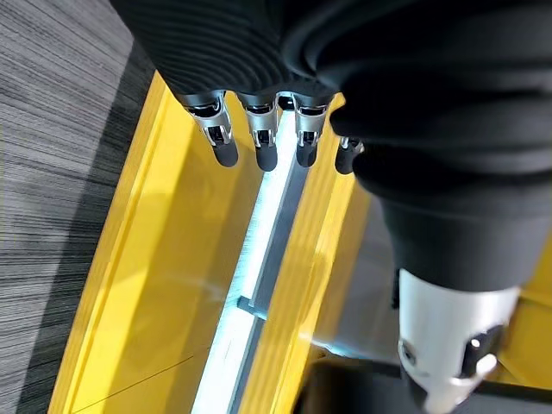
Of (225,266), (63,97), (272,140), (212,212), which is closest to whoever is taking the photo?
(272,140)

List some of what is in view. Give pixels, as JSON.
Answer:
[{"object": "shelf", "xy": [173, 258]}]

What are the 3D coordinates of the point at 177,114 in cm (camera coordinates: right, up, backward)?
(-16.9, 17.5, -43.8)

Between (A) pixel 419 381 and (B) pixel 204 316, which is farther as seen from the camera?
(B) pixel 204 316

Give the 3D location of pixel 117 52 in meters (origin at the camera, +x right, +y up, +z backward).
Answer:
(-0.280, 0.291, -0.462)

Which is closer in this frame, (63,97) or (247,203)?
(63,97)

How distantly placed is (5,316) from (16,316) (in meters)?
0.014

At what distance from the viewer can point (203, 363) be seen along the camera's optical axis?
2.154 feet

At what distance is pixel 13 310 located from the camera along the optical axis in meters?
0.392

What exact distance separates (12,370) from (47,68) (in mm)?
448

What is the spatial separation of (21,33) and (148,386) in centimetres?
58.5

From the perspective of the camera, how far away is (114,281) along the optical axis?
396 mm

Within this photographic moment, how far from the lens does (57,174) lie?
1.361 feet

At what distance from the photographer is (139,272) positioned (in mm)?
432

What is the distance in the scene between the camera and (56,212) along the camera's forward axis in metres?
0.422

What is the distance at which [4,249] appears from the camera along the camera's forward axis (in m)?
0.372

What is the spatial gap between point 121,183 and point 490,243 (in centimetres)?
45.4

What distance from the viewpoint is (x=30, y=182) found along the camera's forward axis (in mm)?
386
